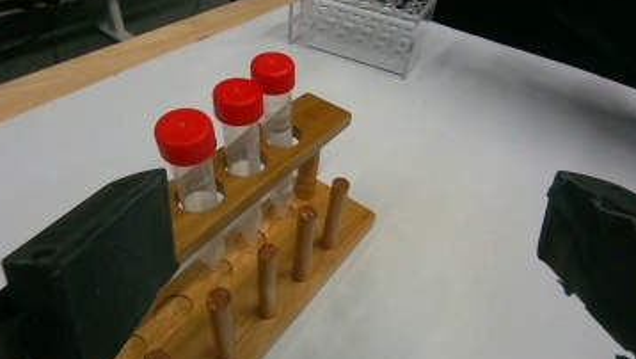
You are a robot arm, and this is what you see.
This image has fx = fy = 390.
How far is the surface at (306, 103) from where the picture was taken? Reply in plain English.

Maybe 9.4 in.

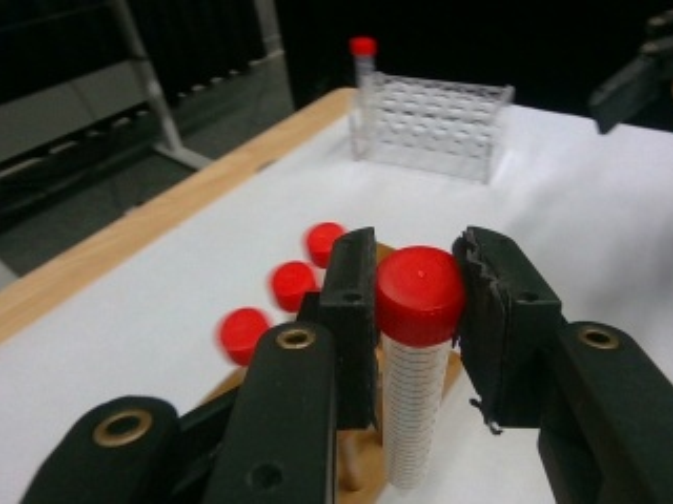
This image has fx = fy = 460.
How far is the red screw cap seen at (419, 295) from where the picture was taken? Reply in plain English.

Maybe 3.4 in.

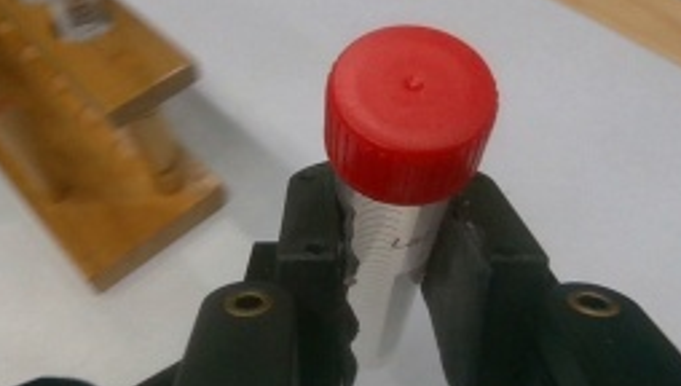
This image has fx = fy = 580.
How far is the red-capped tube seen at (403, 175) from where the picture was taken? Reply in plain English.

Maybe 2.7 in.

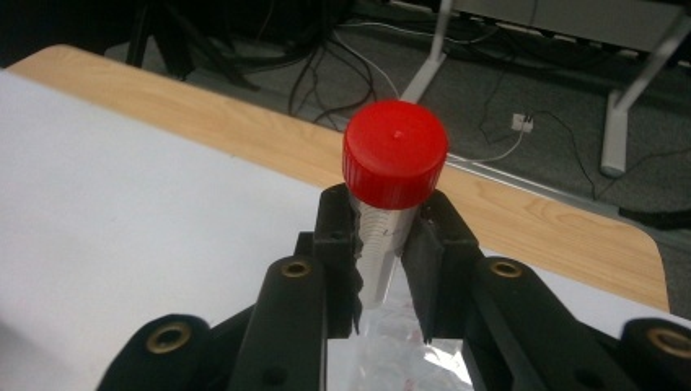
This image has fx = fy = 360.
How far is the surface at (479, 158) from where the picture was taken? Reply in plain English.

Maybe 48.6 in.

